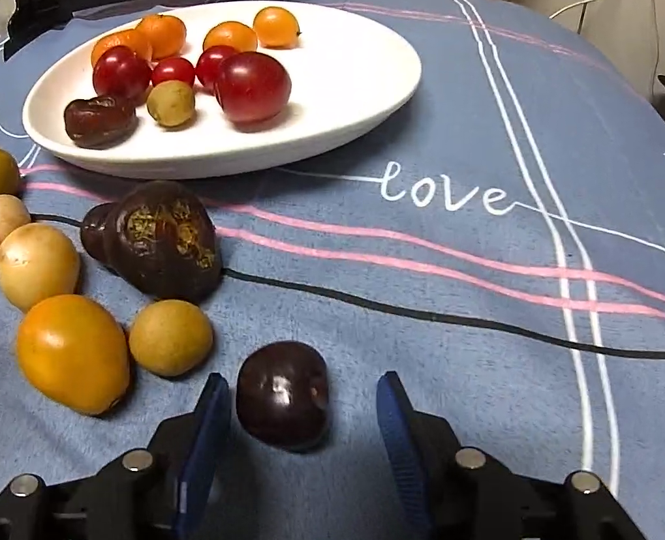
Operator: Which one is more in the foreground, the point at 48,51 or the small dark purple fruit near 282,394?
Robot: Pretty sure it's the small dark purple fruit near 282,394.
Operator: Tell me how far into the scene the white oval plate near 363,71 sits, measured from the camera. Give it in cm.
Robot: Close to 25.0 centimeters.
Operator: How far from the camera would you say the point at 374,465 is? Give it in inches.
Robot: Estimated at 4.4 inches.
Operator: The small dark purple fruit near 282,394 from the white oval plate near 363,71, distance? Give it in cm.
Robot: Straight line: 22.5 centimeters.
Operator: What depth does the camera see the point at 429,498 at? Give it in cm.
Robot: It's roughly 6.9 centimeters from the lens.
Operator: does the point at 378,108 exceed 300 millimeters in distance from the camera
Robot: No.
